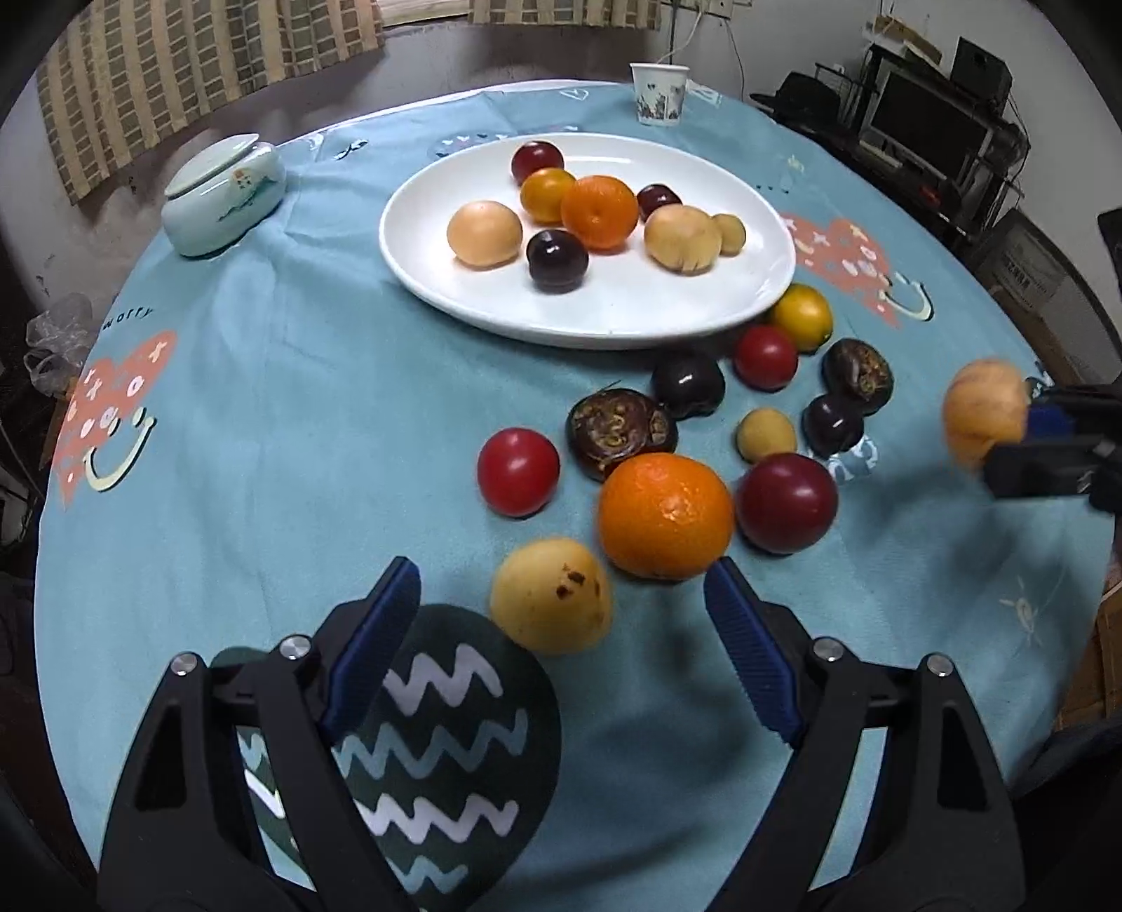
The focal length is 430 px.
<question>In the image, should the yellow pear-like fruit at (551, 595) move up or down to reach the white oval plate at (632, 309)?</question>
<answer>up</answer>
<question>The white oval plate at (632, 309) is staying where it is; to get the yellow pear-like fruit at (551, 595) there, must it go farther from the camera or closer to it?</question>
<answer>farther</answer>
<question>what's the camera-frame offset from the paper cup at (658, 95) to the yellow pear-like fruit at (551, 595) (left/right, up/down, forward/back)? Measure in inches. A rough figure will do.</question>
<answer>left by 5, down by 18 and back by 10</answer>
<question>When the orange at (665, 516) is the comparison point, does the white oval plate at (632, 309) sit closer to the camera or farther from it?</question>
<answer>farther</answer>
